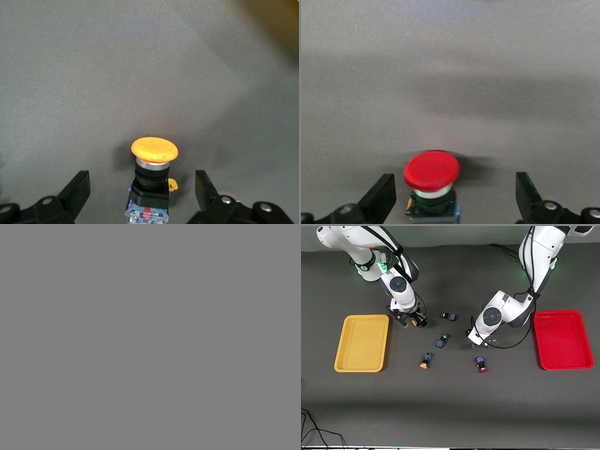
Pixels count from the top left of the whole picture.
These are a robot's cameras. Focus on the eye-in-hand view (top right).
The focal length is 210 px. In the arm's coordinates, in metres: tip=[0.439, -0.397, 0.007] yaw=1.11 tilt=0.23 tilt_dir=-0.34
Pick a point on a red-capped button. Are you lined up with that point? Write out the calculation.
Red-capped button: pixel (431, 170)
Going straight down, the gripper lands at: (456, 187)
Offset right in the image ~ -0.016 m
Offset up in the image ~ 0.022 m
Image right, in the arm's axes = (cos(yaw), sin(yaw)) = (cos(1.11), sin(1.11)) = (0.445, 0.896)
Image up, in the arm's axes = (-sin(yaw), cos(yaw)) = (-0.896, 0.445)
Move = offset right * image right + offset up * image up = -0.016 * (0.445, 0.896) + 0.022 * (-0.896, 0.445) = (-0.027, -0.005) m
New position = tip + move = (0.439, -0.397) + (-0.027, -0.005) = (0.412, -0.402) m
Length of the move = sqrt((-0.027)**2 + (-0.005)**2) = 0.027 m
Lined up (within 0.02 m)? 0.027 >= 0.02, so no
